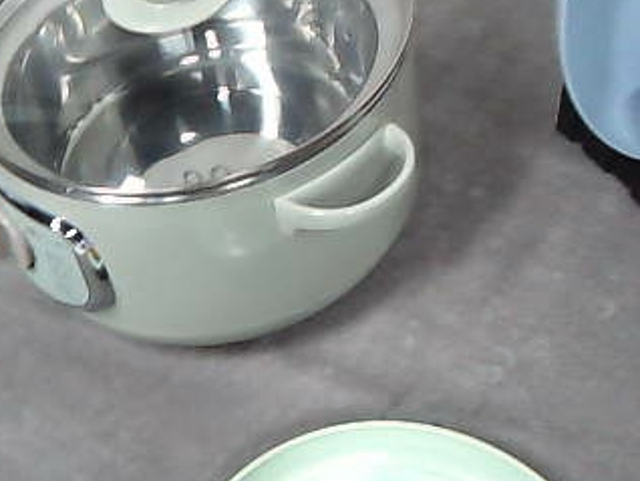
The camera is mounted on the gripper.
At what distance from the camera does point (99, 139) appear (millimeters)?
~554 millimeters
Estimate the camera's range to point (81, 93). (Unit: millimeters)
~542 millimeters
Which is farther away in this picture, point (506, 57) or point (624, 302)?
point (506, 57)
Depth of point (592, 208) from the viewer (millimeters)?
~562 millimeters
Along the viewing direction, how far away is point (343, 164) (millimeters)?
~436 millimeters
